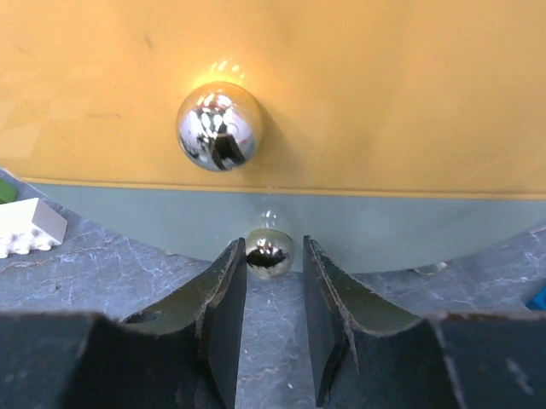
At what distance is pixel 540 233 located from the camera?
20.6 cm

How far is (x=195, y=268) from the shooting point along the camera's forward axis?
23.0 cm

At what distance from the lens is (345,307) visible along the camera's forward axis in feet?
0.26

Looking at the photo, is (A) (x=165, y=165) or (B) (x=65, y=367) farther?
(A) (x=165, y=165)

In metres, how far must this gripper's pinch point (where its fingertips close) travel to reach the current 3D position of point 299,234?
0.01

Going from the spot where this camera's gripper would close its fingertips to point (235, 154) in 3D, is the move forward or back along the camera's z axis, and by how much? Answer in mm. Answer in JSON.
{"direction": "back", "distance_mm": 53}

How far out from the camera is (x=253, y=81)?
98 mm

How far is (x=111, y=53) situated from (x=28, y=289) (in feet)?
0.68

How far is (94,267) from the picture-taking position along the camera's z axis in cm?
24.1

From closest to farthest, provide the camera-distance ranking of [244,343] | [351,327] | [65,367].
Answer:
[65,367] < [351,327] < [244,343]

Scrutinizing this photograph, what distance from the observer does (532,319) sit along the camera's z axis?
0.03 m

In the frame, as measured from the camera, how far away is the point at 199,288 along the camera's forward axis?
9.3 centimetres

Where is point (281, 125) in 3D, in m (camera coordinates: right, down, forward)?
(0.003, -0.023, 0.108)

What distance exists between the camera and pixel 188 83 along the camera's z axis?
0.334ft

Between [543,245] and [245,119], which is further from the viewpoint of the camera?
[543,245]

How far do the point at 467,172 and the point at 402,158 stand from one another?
0.02m

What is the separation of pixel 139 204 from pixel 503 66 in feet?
0.43

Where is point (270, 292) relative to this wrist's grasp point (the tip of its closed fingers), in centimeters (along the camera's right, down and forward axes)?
(-0.2, 3.4, 6.3)

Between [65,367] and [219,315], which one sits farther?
[219,315]

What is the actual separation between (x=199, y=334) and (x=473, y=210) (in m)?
0.11

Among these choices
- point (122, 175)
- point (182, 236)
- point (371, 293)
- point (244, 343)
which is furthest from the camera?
point (244, 343)

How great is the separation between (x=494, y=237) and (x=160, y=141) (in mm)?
126

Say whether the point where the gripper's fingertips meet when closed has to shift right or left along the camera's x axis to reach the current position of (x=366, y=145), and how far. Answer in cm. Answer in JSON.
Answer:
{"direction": "right", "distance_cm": 2.7}

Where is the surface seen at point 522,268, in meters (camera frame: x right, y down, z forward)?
(0.136, 0.035, 0.197)

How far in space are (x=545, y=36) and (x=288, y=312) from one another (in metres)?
0.17

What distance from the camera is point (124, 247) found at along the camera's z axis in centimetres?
24.7

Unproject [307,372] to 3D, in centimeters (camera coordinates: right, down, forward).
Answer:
(1.8, 8.5, 18.6)
